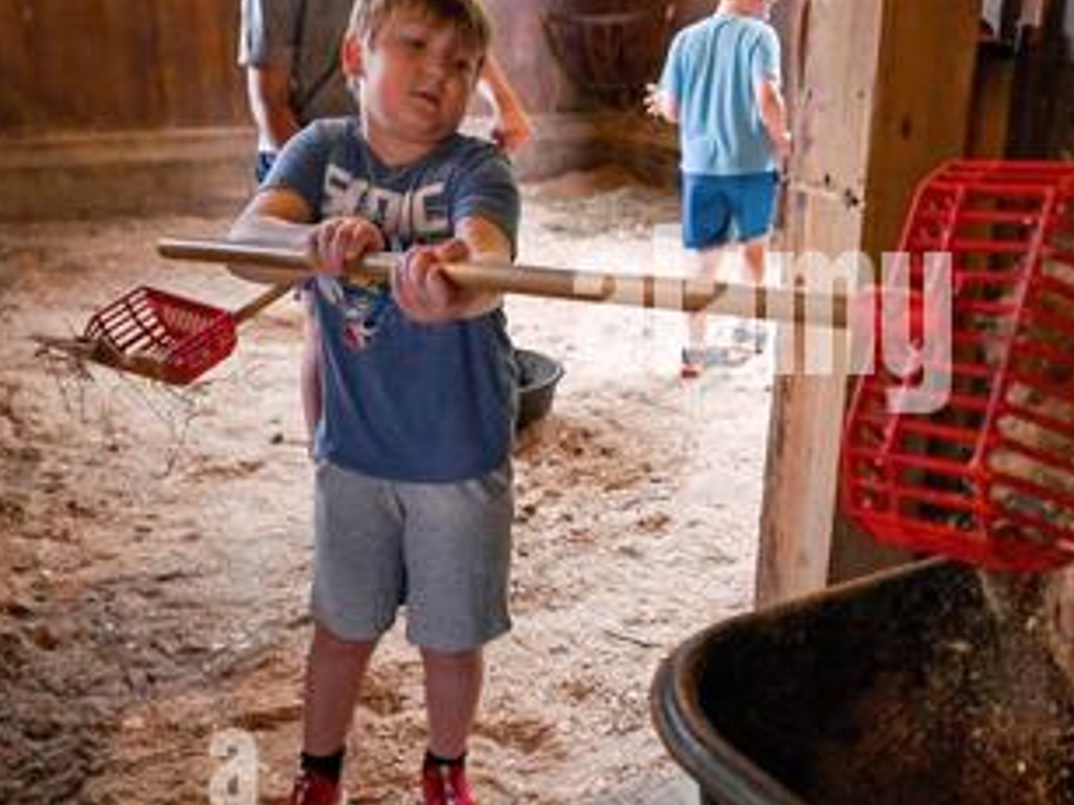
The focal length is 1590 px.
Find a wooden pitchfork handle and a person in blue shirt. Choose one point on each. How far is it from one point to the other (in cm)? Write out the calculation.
Wooden pitchfork handle: pixel (550, 281), depth ≈ 177.1 cm
Person in blue shirt: pixel (400, 386), depth ≈ 198.0 cm
Offset across the image ≈ 24.7 cm
Depth offset = 198.0 − 177.1 = 20.9 cm
Distance = √(offset across the image² + depth offset²) = √(24.7² + 20.9²) = 32.4 cm
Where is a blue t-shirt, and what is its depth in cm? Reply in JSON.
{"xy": [369, 334], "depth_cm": 199.3}
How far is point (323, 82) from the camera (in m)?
2.92
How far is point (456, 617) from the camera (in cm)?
203.4
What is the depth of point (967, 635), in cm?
184.0
